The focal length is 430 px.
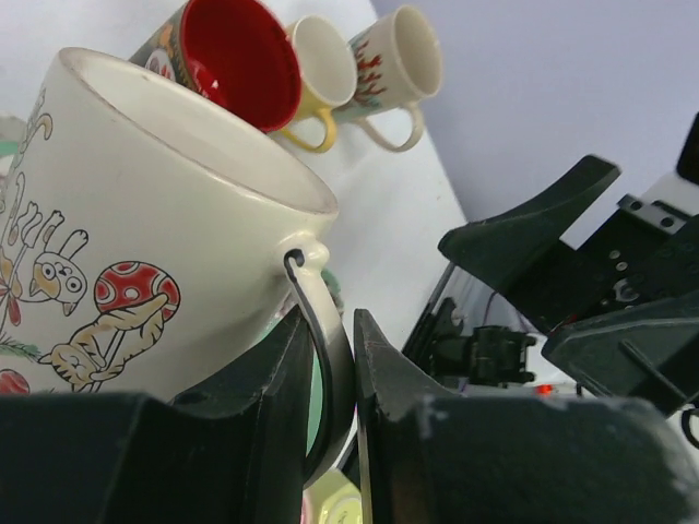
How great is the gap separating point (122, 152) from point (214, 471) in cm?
8.6

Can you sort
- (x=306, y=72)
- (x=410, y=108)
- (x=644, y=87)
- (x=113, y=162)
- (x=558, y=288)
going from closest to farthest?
(x=113, y=162) → (x=558, y=288) → (x=306, y=72) → (x=410, y=108) → (x=644, y=87)

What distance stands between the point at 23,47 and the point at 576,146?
0.68 meters

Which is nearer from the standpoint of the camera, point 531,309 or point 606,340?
point 606,340

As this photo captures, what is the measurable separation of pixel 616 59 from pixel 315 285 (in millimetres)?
630

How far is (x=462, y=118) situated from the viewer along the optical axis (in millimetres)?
714

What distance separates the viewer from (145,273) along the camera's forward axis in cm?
11.5

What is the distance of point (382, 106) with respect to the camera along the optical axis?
1.511 feet

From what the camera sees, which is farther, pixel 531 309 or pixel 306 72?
pixel 306 72

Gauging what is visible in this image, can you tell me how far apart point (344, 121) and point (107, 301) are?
1.443 feet

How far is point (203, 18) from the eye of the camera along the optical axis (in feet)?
1.02

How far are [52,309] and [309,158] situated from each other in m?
0.41

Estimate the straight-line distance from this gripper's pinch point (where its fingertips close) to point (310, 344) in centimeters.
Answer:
2.8

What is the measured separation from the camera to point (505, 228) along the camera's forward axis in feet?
0.77

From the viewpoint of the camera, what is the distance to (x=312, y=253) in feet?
0.44

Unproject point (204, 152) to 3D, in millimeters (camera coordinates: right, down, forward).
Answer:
(-61, -49, 183)

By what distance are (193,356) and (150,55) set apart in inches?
10.25

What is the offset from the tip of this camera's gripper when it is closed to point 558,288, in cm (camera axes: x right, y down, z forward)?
(13.0, -0.4, 10.3)

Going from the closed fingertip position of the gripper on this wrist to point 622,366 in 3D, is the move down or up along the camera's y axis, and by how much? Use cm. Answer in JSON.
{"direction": "down", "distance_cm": 2.6}

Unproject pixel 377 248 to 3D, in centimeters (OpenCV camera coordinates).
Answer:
(4.1, -2.5, 58.2)

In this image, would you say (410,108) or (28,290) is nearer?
(28,290)

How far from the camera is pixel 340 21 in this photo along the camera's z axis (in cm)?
55.8

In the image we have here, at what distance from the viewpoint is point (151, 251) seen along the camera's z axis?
114 millimetres

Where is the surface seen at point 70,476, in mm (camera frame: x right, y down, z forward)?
(-20, 15, 31)

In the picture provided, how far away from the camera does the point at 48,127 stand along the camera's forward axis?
11.1 centimetres

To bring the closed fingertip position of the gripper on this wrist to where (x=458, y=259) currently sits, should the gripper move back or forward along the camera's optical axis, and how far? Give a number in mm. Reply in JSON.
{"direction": "forward", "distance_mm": 84}

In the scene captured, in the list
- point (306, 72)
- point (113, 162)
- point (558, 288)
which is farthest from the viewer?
point (306, 72)
